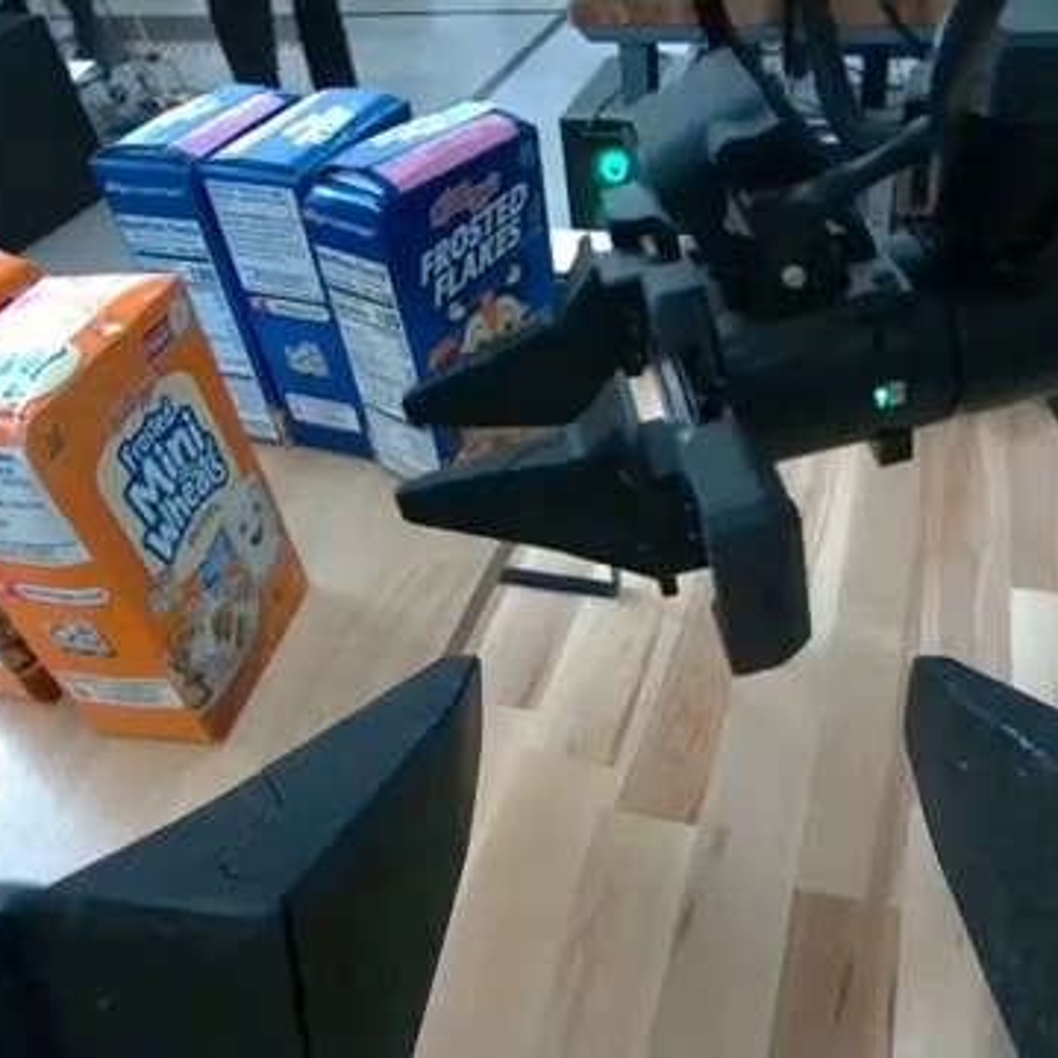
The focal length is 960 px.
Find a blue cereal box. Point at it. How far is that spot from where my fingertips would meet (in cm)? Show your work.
Where the fingertips would meet: pixel (708, 703), depth ≈ 11.0 cm
Blue cereal box: pixel (257, 174), depth ≈ 31.1 cm
Forward = object depth - fingertip depth = 31.1 - 11.0 = 20.1 cm
Right of the fingertips ≈ -13.0 cm
Down from the fingertips ≈ -13.8 cm
Total distance = sqrt(forward^2 + right^2 + down^2) = sqrt(20.1^2 + (-13.0)^2 + (-13.8)^2) = 27.6 cm
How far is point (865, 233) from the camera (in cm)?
25.3
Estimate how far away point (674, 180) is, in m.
0.218
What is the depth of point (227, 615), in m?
0.286
